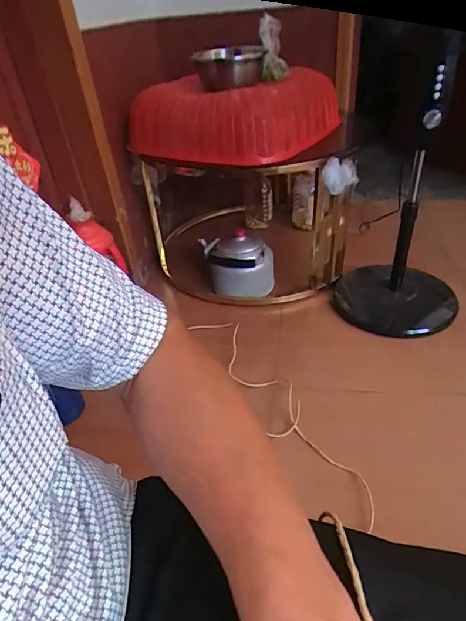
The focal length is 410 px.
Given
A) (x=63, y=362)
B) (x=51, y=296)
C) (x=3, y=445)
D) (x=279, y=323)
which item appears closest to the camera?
(x=3, y=445)

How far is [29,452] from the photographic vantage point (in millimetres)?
227

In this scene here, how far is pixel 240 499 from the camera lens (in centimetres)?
24.7

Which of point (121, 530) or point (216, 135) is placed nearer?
point (121, 530)

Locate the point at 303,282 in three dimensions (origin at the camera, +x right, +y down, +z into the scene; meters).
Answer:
(0.250, -0.099, 1.472)

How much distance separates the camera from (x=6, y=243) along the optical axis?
0.226 metres

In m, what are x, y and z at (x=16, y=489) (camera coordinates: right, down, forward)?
(-0.115, 0.095, 0.219)

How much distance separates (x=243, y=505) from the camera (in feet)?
0.804

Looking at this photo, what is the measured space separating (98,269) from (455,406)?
3.164ft

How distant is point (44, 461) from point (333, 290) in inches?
48.66

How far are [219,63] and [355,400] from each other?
3.002ft

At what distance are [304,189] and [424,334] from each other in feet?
2.298

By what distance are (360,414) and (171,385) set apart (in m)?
0.808

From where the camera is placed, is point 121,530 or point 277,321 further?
point 277,321

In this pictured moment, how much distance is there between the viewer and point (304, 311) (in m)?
1.296

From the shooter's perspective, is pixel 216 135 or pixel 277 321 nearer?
pixel 216 135

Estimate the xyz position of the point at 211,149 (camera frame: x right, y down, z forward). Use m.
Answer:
(-0.055, -0.414, 1.062)

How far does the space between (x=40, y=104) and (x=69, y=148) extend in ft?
0.378

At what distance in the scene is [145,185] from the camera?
1.343 m

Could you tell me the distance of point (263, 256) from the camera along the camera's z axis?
127.5cm

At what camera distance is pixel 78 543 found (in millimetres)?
316

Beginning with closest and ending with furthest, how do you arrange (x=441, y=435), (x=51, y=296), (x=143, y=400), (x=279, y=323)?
(x=51, y=296), (x=143, y=400), (x=441, y=435), (x=279, y=323)

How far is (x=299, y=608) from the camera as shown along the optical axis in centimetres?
21.0
